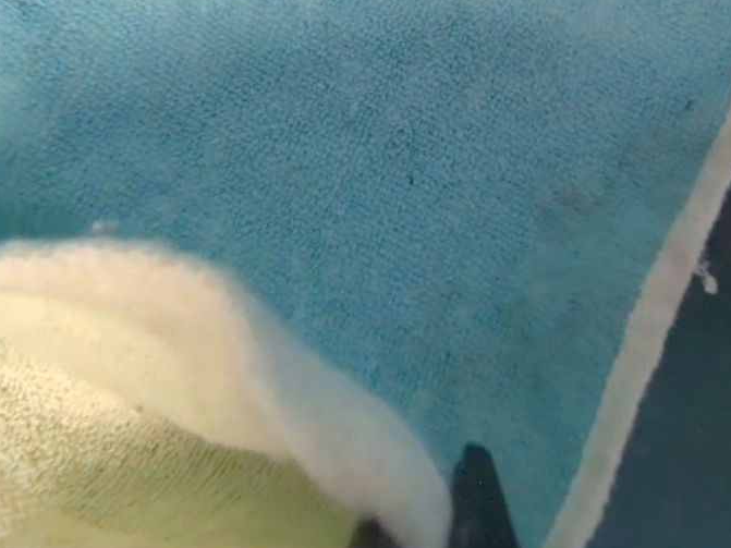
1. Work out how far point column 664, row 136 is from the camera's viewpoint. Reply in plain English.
The camera's distance to point column 664, row 136 comes out to 16.5 cm.
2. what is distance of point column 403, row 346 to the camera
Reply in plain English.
From the viewpoint of this photo, point column 403, row 346 is 16.5 cm away.
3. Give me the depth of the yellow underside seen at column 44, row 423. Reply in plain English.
The camera sees the yellow underside seen at column 44, row 423 at a depth of 16.9 cm.
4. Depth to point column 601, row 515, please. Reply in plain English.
The depth of point column 601, row 515 is 18.3 cm.
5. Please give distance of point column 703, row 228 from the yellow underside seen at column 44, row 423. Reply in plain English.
From point column 703, row 228 to the yellow underside seen at column 44, row 423 it is 15.0 cm.
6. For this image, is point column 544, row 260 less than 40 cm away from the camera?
yes
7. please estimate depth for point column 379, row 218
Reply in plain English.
Point column 379, row 218 is at a depth of 16.1 cm.
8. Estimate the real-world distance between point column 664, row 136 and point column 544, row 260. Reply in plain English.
As the crow flies, point column 664, row 136 to point column 544, row 260 is 3.9 cm.
